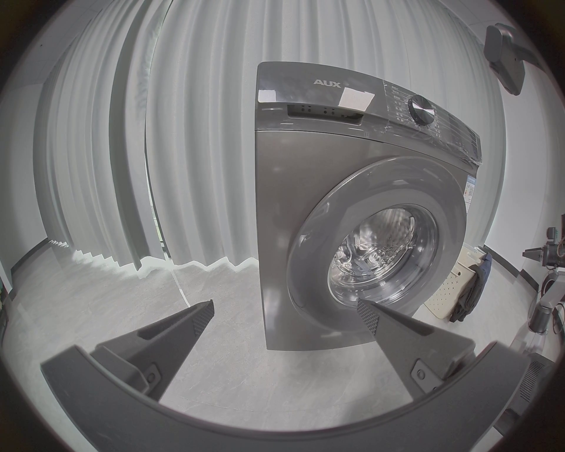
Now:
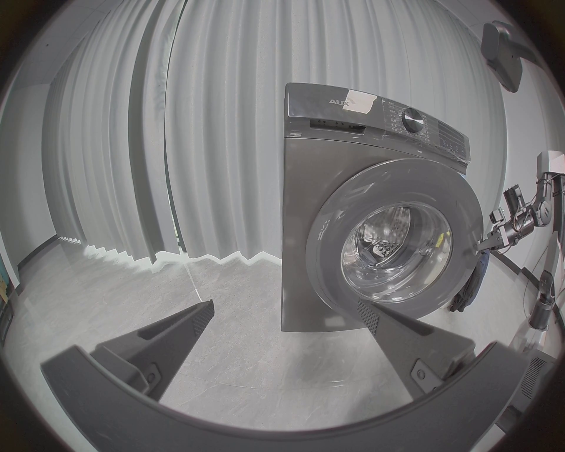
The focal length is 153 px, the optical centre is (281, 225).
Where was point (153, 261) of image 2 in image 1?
[137, 268]
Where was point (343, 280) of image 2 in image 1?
[333, 303]
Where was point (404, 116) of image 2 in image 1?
[412, 105]
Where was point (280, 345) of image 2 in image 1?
[266, 364]
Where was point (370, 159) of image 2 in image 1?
[369, 157]
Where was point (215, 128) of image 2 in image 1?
[198, 126]
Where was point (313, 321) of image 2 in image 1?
[301, 341]
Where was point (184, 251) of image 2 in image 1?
[169, 257]
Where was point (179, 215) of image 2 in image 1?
[162, 220]
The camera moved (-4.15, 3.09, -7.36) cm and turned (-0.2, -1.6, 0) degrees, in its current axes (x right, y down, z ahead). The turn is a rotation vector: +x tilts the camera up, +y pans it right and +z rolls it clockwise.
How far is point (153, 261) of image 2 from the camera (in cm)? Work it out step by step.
Same point in image 1: (137, 268)
Lens distortion: too large to triangulate
Estimated depth ~ 83.8 cm
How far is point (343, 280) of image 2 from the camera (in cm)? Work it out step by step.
Same point in image 1: (333, 303)
Lens distortion: too large to triangulate
Estimated depth ~ 41.2 cm
